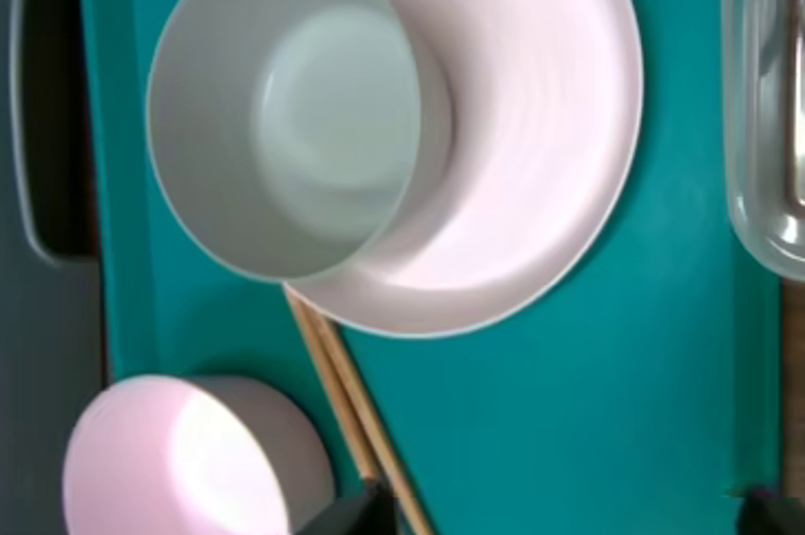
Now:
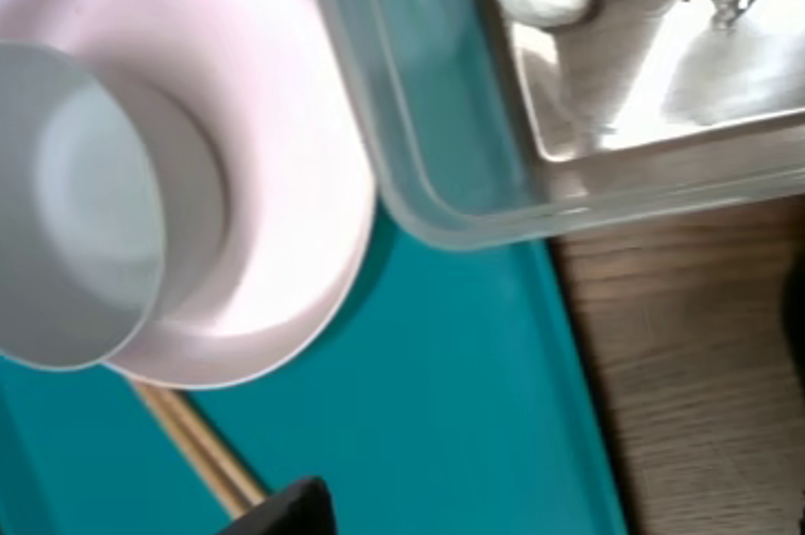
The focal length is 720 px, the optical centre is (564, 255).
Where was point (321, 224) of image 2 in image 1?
[540, 201]
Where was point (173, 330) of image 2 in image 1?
[356, 265]
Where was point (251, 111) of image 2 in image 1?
[501, 72]
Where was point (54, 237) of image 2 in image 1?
[261, 143]
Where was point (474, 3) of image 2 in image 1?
[776, 25]
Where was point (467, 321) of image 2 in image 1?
[661, 337]
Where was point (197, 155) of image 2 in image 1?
[444, 102]
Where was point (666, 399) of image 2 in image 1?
out of view
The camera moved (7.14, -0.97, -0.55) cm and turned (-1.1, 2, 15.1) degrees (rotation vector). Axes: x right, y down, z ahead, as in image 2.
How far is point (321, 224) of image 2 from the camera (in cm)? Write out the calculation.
Same point in image 1: (540, 201)
Lens distortion: small
Corrected for the turn = (540, 201) rotated by (1.1, -2, -15.1) degrees = (500, 199)
Disparity in x = 500 - 321 = 179 px
Pixels from centre = 500 - 564 = -64 px
Depth = (focal length * move right - pixels from centre * move ahead) / disparity = (720 * 7.14 - (-64) * (-0.55)) / 179 = (5140.8 - 35.2) / 179 = 5105.6 / 179 = 28.5 cm
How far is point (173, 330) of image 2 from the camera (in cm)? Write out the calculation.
Same point in image 1: (356, 265)
Lens distortion: small
Corrected for the turn = (356, 265) rotated by (1.1, -2, -15.1) degrees = (337, 309)
Disparity in x = 337 - 173 = 164 px
Pixels from centre = 337 - 564 = -227 px
Depth = (focal length * move right - pixels from centre * move ahead) / disparity = (720 * 7.14 - (-227) * (-0.55)) / 164 = (5140.8 - 124.85) / 164 = 5015.95 / 164 = 30.6 cm
